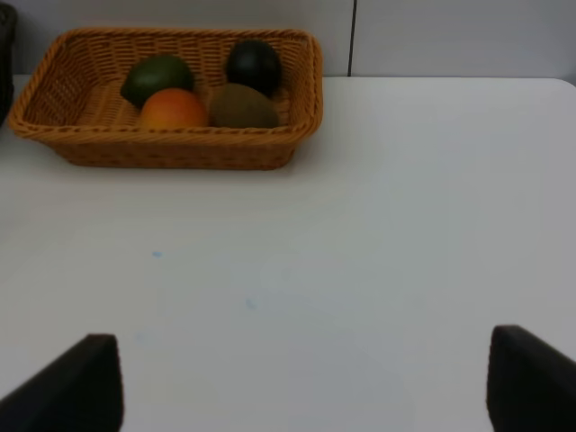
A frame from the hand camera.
<question>Lateral shift needed to align the end effector with the orange basket near 172,148? Tell me briefly.</question>
<answer>11.2 cm to the left, roughly.</answer>
<question>How far forward until the jaws are level with the orange basket near 172,148? Tell me briefly.</question>
<answer>Roughly 39.9 cm.</answer>
